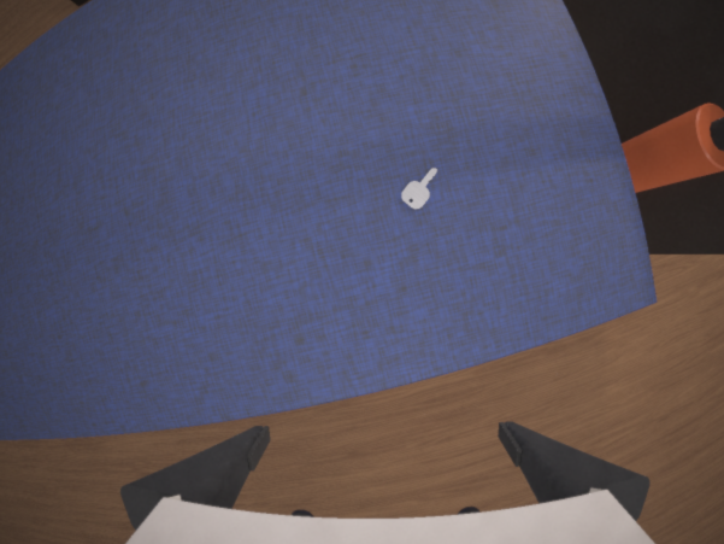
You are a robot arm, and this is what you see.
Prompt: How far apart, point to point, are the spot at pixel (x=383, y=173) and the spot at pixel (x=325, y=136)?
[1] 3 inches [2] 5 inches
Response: 1

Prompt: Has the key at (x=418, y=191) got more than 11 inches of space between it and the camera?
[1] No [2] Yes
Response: 2

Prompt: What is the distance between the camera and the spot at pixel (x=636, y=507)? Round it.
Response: 3 inches

